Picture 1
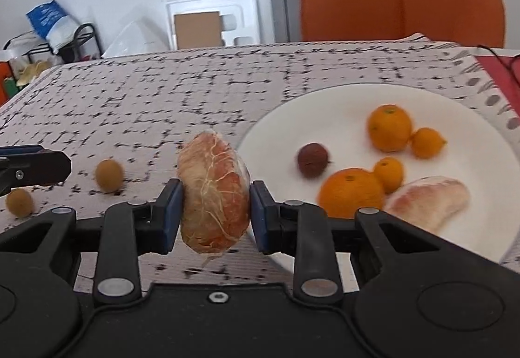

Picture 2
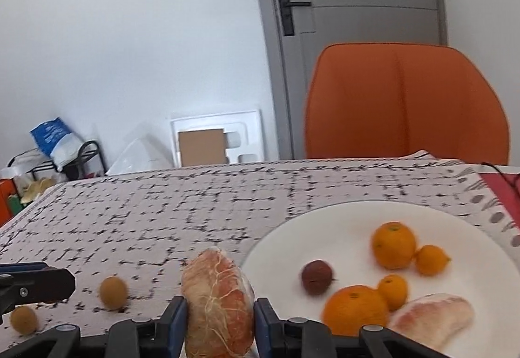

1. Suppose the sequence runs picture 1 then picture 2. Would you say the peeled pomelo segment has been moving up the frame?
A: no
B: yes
A
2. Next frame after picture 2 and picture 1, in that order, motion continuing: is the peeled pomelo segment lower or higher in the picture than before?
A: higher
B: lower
A
